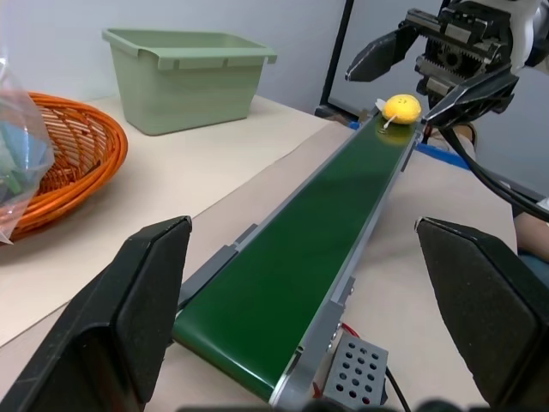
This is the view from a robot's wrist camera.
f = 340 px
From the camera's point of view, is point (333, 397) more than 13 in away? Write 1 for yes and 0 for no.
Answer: 0
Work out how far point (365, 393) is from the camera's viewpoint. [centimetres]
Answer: about 23.6 cm
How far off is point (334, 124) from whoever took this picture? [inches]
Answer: about 31.0 in
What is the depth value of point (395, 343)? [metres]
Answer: about 0.305 m
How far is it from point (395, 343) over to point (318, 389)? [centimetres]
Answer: about 10.1 cm
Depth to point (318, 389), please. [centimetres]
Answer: about 24.1 cm
